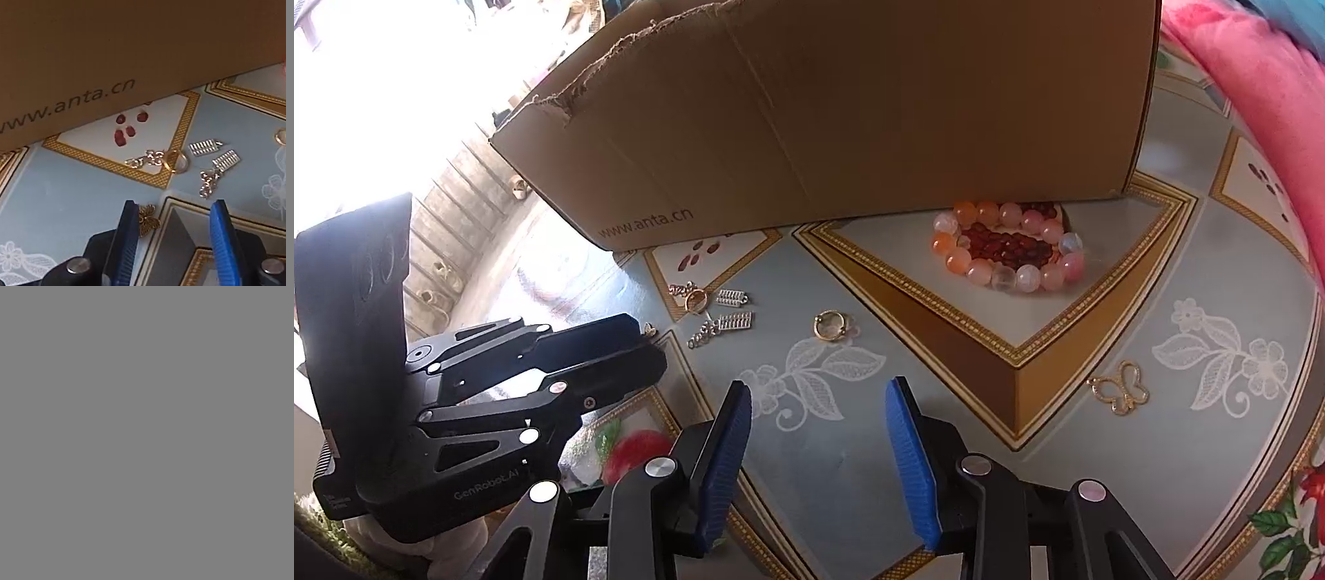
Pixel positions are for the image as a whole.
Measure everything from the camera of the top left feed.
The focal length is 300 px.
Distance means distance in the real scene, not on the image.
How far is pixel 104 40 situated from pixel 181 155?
7.0 centimetres

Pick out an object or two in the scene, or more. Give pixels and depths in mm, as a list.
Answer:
- small brass butterfly [149,221]: 130 mm
- torn cardboard box [122,10]: 105 mm

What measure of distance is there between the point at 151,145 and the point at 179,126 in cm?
2.1

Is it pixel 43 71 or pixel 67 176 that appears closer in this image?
pixel 43 71

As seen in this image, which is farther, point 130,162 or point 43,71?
point 130,162

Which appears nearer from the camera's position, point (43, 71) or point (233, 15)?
point (43, 71)

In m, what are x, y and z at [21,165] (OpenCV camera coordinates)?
(-0.062, 0.011, 0.140)

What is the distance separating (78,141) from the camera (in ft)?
0.494

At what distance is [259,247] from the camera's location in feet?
0.283

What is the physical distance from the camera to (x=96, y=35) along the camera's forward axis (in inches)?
4.35

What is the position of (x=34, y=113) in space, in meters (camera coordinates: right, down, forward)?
(-0.050, -0.013, 0.129)

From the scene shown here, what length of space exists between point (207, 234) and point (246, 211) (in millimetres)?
24

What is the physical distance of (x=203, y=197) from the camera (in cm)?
13.8

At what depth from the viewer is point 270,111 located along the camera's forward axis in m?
0.174

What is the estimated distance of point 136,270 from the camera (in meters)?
0.118

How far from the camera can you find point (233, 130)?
0.533 feet

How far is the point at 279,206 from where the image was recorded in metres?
0.138
